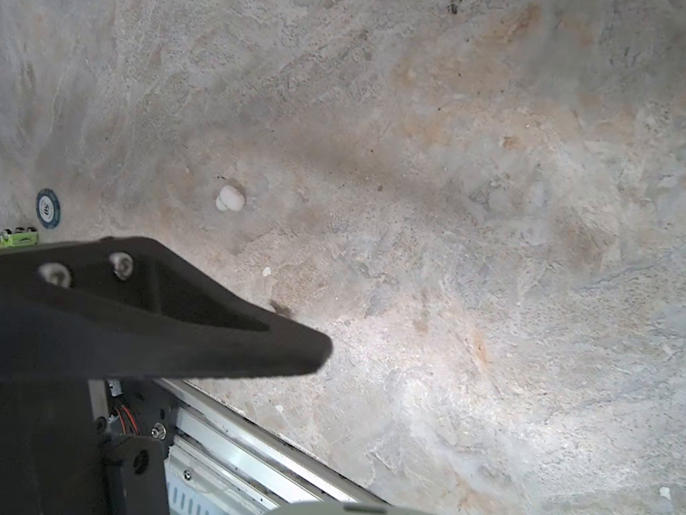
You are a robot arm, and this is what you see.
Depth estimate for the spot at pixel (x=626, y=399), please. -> 25.4 cm.
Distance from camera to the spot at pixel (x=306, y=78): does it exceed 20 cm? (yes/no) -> Yes.
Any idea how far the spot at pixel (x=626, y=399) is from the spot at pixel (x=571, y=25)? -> 20.1 cm.
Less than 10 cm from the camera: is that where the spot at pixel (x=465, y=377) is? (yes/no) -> No.
